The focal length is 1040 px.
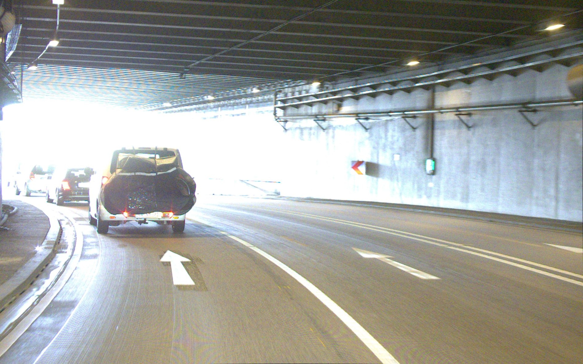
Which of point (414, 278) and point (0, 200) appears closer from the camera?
point (414, 278)

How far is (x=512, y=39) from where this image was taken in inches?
1125

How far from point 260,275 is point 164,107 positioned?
50.7 m

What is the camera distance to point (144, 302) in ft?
37.6

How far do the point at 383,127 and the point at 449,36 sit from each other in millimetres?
10068

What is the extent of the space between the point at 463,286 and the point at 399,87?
24497mm

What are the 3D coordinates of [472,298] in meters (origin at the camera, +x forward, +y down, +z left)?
(11.89, 1.36, -2.10)

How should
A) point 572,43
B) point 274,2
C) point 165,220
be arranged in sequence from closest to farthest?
point 165,220 → point 274,2 → point 572,43

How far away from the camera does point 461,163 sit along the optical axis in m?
32.2

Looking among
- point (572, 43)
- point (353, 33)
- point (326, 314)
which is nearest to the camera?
point (326, 314)

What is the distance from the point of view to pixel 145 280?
1348 cm

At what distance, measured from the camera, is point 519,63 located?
2867 centimetres

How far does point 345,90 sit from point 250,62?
614 centimetres

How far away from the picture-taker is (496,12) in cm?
2380

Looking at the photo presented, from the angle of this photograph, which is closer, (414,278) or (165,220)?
(414,278)

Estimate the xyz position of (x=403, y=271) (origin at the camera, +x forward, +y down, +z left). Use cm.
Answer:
(1467, 130, -160)

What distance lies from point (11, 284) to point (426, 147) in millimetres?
23774

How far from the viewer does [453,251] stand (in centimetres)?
1764

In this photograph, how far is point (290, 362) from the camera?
26.5 ft

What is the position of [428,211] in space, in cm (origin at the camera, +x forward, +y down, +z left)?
(3075, 97, -411)

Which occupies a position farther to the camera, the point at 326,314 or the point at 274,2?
the point at 274,2

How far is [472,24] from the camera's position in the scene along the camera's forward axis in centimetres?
2598

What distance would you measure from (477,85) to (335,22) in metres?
7.53
